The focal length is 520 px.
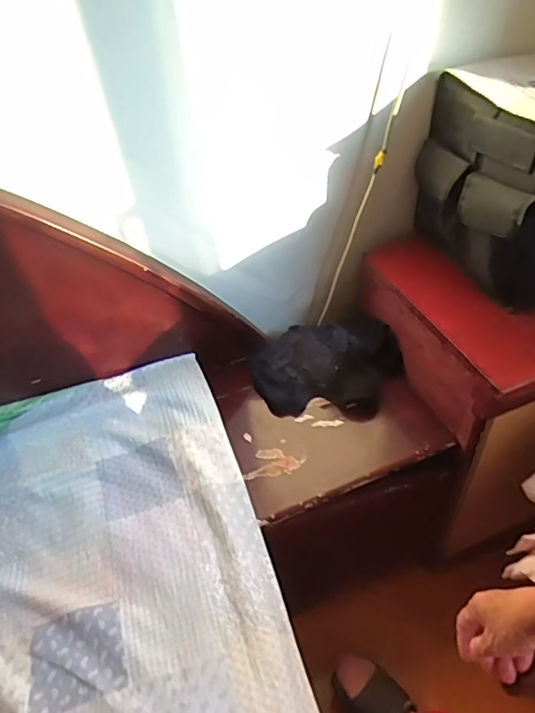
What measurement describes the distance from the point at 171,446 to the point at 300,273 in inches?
16.97

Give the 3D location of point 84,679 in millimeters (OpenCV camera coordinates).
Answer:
(-238, 419, 669)

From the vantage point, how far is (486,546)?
111.3cm

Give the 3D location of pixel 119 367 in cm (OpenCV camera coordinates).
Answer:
(-28.8, 2.1, 100.3)

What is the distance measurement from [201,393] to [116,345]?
0.604ft

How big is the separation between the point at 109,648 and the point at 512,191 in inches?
33.29

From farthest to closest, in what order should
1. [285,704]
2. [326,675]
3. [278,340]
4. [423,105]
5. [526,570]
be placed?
[326,675]
[278,340]
[423,105]
[526,570]
[285,704]

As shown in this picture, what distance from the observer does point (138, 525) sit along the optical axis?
2.647 ft

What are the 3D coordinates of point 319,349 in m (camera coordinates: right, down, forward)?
(0.100, -0.014, 0.994)

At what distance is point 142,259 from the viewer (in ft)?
2.88

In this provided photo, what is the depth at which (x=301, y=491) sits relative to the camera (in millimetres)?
848

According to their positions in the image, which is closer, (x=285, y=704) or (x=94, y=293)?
(x=285, y=704)

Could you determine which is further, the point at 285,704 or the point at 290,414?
the point at 290,414

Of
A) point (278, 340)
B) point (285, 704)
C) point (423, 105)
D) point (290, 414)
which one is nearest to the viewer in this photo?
point (285, 704)

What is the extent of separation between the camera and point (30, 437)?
35.97 inches

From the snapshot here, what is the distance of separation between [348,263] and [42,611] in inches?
31.84

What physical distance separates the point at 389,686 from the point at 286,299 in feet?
2.57

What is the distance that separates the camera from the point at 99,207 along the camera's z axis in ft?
2.84

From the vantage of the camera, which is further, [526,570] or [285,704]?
[526,570]

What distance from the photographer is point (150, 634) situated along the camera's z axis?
69.2 cm

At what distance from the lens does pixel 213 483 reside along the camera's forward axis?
83.2cm

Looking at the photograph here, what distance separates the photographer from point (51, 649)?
700 mm

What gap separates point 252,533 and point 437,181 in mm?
659
